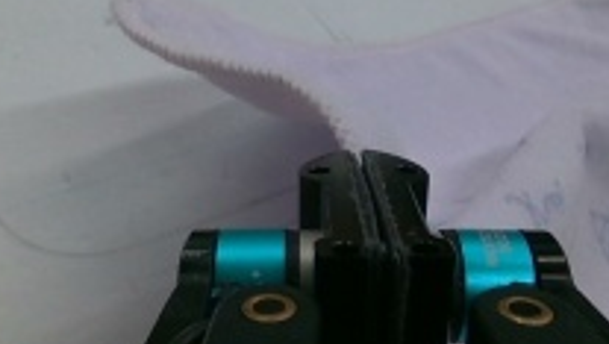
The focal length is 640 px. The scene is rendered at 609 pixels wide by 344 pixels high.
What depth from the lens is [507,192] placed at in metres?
0.199

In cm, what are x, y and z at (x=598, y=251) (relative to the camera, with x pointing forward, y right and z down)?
(21.7, 10.0, 2.7)

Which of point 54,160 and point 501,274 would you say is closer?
point 501,274

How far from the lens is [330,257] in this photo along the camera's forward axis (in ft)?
0.267

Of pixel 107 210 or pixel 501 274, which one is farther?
pixel 107 210

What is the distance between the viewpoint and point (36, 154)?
18.4 centimetres

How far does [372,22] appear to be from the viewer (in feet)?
0.908

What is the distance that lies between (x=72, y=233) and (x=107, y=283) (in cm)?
1.8

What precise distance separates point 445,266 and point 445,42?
0.185 m

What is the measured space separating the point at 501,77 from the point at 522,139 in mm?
33

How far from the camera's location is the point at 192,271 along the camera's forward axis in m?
0.084

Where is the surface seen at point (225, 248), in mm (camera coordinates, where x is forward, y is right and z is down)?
(85, -11, 10)

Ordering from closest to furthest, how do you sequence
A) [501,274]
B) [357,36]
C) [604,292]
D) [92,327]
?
[501,274], [92,327], [604,292], [357,36]

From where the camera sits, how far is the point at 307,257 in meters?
0.085

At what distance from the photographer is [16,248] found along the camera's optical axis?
0.164 m

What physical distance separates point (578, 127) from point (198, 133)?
0.131 metres

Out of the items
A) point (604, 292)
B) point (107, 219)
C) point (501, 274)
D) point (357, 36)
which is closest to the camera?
point (501, 274)

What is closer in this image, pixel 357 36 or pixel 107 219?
pixel 107 219

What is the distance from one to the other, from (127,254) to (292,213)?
0.052 meters

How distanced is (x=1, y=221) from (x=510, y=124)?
0.542 ft

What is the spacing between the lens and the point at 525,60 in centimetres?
25.6

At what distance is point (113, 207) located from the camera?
18.1 centimetres

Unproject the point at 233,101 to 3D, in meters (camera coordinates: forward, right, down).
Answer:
(0.221, -0.024, -0.024)
